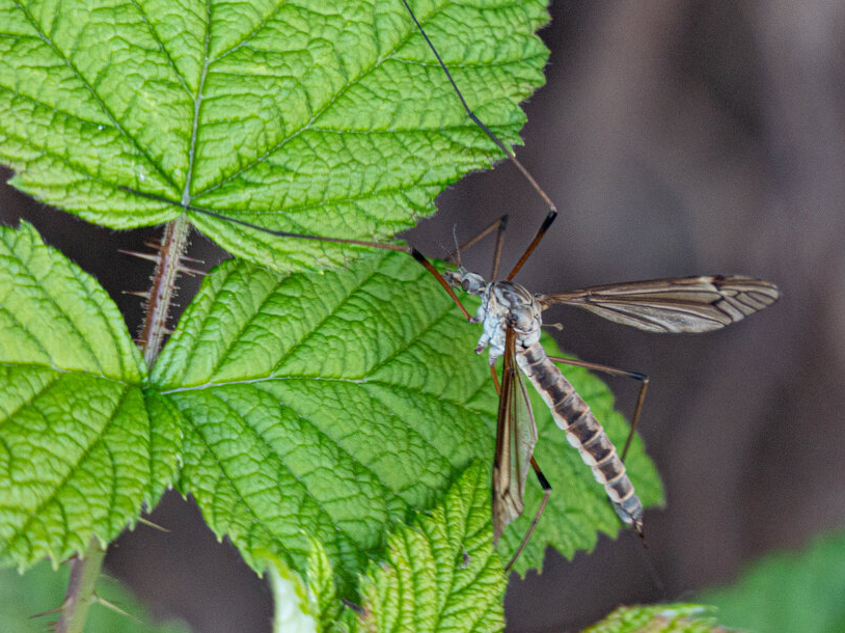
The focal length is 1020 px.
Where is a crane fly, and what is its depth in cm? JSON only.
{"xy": [560, 395], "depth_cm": 8.6}
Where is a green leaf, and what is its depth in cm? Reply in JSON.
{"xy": [347, 414], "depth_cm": 7.5}
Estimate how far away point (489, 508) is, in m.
0.074
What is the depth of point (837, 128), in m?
0.124
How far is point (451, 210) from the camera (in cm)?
11.8
